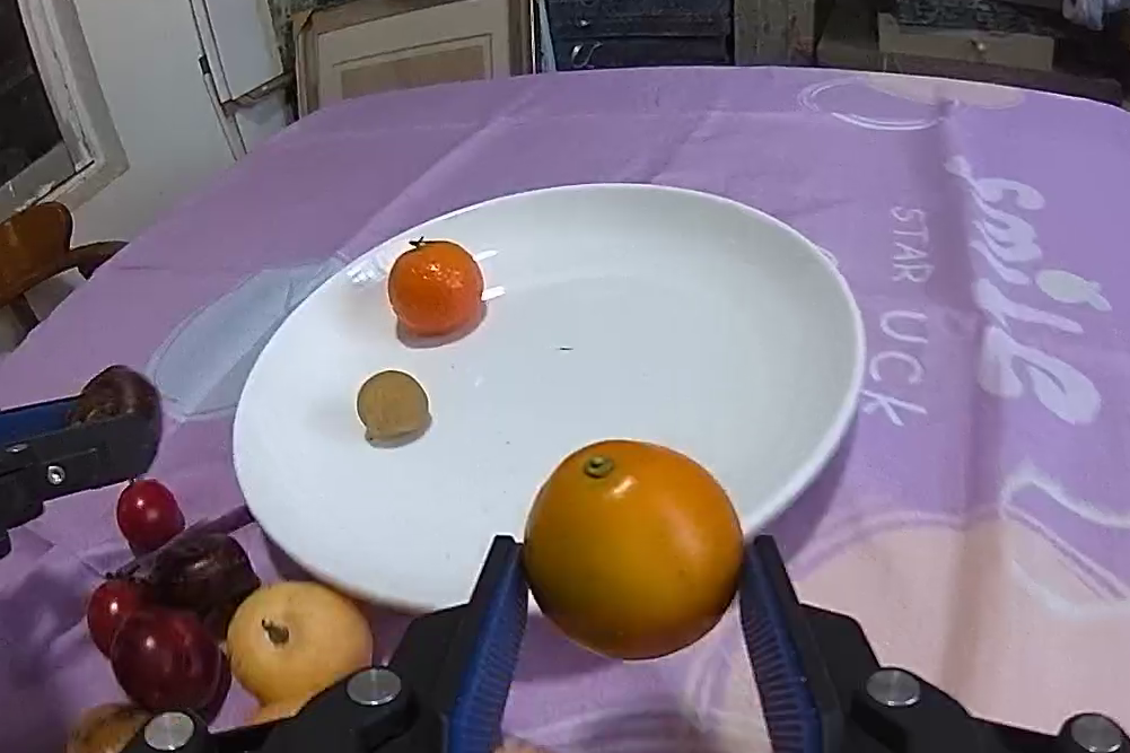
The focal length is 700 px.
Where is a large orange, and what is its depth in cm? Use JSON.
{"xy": [631, 546], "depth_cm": 10.9}
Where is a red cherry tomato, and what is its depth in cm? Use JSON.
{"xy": [117, 597], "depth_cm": 19.7}
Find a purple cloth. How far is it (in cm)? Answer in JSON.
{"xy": [1102, 486], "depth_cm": 21.8}
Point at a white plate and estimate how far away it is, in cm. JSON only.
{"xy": [644, 312], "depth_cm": 32.2}
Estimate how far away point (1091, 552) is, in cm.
19.8
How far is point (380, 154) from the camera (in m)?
0.580
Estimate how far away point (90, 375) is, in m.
0.375
